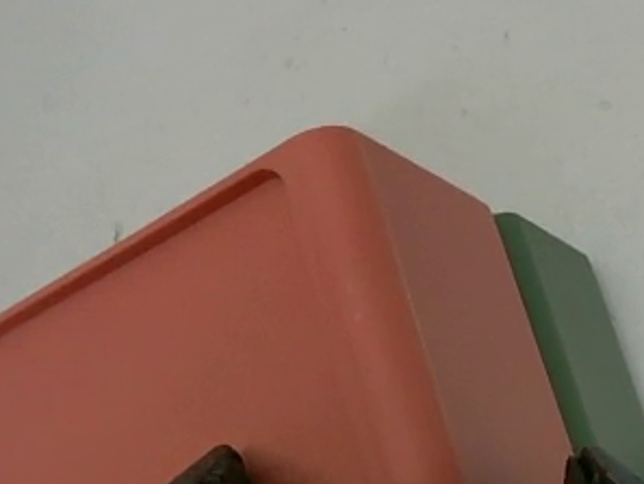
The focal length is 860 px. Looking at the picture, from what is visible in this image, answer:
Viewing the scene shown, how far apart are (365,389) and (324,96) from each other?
0.702ft

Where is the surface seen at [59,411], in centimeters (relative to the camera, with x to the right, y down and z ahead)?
(-5.4, 3.5, 18.0)

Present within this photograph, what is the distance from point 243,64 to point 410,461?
0.259 meters

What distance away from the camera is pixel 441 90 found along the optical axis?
30.7 centimetres

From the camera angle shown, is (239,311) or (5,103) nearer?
(239,311)

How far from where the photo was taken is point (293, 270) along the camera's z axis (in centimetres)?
15.3

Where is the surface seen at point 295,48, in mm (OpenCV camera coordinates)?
(-9, -75, 349)

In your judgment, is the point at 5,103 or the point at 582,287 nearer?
the point at 582,287

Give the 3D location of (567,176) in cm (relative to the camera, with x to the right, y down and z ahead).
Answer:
(8.0, -2.1, 27.4)

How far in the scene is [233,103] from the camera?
363 mm

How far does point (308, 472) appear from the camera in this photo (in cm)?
14.2

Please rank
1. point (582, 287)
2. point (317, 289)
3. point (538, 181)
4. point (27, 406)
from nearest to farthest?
1. point (317, 289)
2. point (27, 406)
3. point (582, 287)
4. point (538, 181)

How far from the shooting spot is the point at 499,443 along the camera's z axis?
152 millimetres

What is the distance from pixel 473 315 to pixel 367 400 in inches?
1.61

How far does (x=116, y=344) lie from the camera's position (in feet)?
0.570

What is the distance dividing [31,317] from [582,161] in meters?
0.172

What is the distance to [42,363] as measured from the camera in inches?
7.33

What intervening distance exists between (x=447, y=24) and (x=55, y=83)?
0.209 m

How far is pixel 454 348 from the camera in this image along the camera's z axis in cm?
15.4

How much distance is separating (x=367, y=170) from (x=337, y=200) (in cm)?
1.0

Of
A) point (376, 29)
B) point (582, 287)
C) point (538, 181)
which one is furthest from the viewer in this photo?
point (376, 29)

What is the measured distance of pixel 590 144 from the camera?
27.2 cm

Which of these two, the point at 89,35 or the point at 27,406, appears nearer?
the point at 27,406
